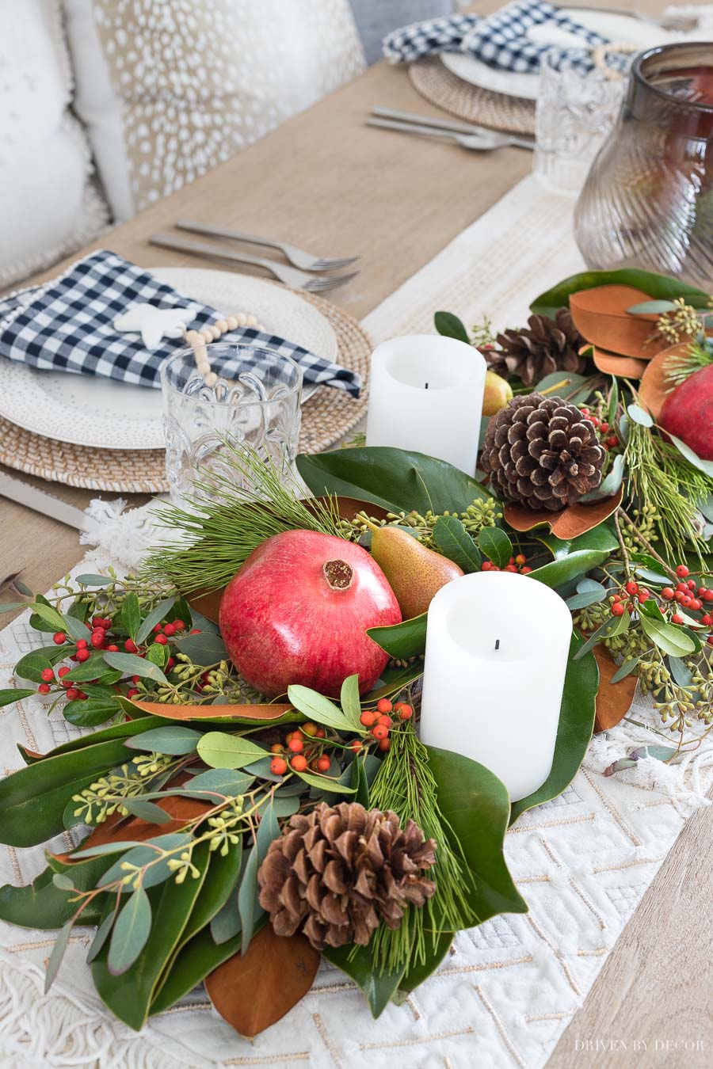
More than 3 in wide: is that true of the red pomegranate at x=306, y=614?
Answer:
Yes
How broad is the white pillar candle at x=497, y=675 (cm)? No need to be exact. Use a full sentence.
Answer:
Width-wise, the white pillar candle at x=497, y=675 comes in at 7 cm.
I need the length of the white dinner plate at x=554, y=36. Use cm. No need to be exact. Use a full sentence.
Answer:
Tip to tip, the white dinner plate at x=554, y=36 measures about 24 cm.
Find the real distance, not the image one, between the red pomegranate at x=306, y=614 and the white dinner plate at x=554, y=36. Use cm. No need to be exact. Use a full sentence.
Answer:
The distance from the red pomegranate at x=306, y=614 to the white dinner plate at x=554, y=36 is 106 cm.
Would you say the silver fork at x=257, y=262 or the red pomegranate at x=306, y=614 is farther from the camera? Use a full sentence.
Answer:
Depth comparison of the silver fork at x=257, y=262 and the red pomegranate at x=306, y=614: the farther is the silver fork.
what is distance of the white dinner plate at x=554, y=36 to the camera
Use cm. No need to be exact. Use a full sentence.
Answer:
The depth of the white dinner plate at x=554, y=36 is 168 cm.
